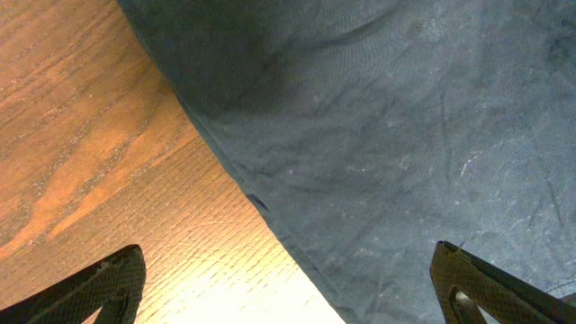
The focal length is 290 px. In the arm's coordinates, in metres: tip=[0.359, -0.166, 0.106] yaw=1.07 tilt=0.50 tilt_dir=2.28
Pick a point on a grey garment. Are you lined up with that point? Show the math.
Grey garment: pixel (381, 109)
Where the gripper would land: (255, 216)
Offset right in the image: about 0.088 m
Offset up in the image: about 0.077 m
Image right, in the arm's axes = (cos(yaw), sin(yaw)) = (cos(1.07), sin(1.07)) = (0.480, 0.877)
Image up, in the arm's axes = (-sin(yaw), cos(yaw)) = (-0.877, 0.480)
Move = offset right * image right + offset up * image up = 0.088 * (0.480, 0.877) + 0.077 * (-0.877, 0.480) = (-0.025, 0.114) m
Target = tip + move = (0.359, -0.166) + (-0.025, 0.114) = (0.334, -0.052) m
Distance to move = sqrt((-0.025)^2 + 0.114^2) = 0.117 m
Lined up (within 0.02 m)? 0.117 >= 0.02, so no
